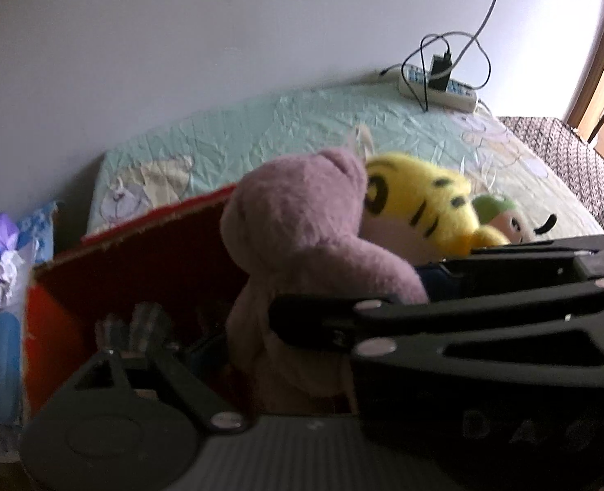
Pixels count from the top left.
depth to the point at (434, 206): 5.3 in
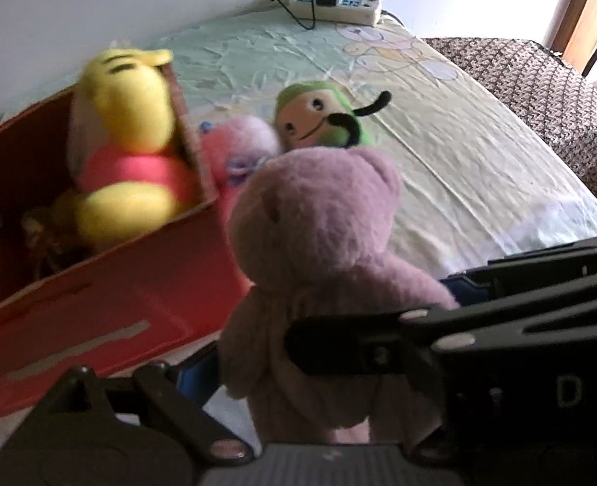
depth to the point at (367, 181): 4.8 in
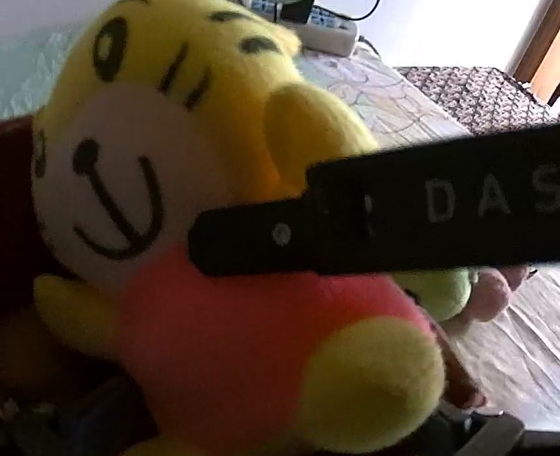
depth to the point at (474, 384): 5.9 in
